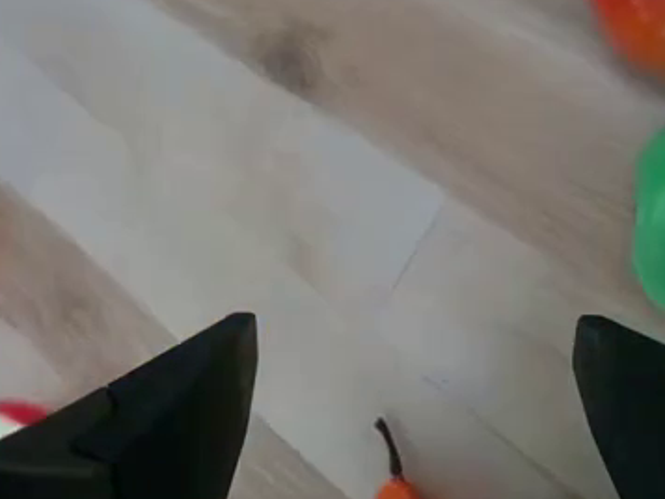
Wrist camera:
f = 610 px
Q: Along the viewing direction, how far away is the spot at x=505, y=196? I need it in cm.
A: About 14.6 cm
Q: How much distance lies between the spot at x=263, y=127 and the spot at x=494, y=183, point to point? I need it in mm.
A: About 71 mm
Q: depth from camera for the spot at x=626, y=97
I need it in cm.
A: About 13.2 cm
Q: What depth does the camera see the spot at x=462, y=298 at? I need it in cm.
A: About 15.3 cm
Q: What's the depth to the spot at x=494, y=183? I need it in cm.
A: About 14.7 cm
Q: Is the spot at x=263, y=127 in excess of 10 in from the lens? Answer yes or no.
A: No
